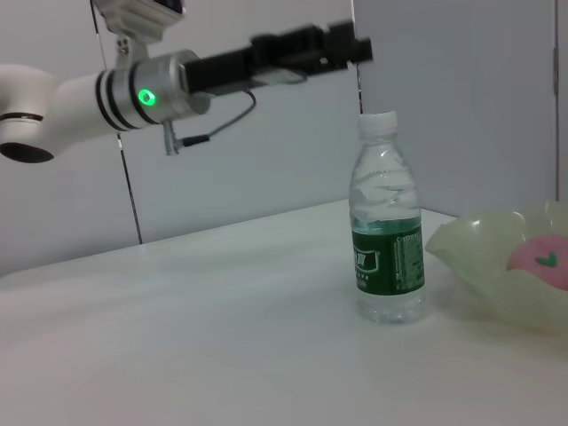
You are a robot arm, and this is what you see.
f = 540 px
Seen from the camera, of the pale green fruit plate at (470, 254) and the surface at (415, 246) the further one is the pale green fruit plate at (470, 254).
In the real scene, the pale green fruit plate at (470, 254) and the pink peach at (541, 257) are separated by 7.4 cm, point to point.
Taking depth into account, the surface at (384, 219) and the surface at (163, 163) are 47.2 cm apart.
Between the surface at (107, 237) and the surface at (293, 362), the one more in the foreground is the surface at (293, 362).
